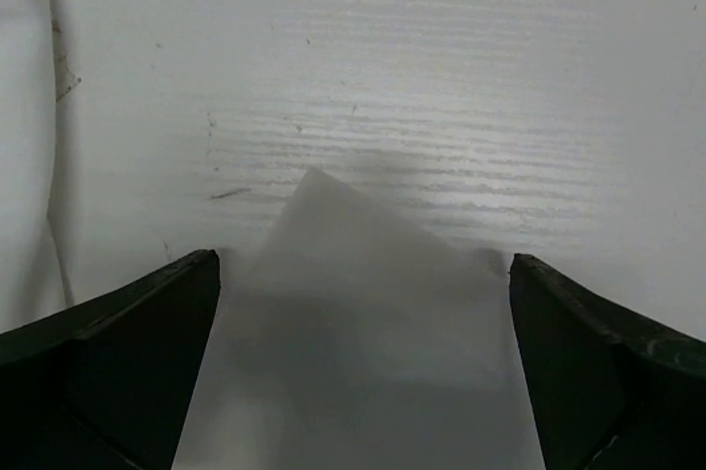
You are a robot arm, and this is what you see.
Q1. Q: how far are the fingertips from the cloth at pixel 12,278, in cm?
A1. 9.7 centimetres

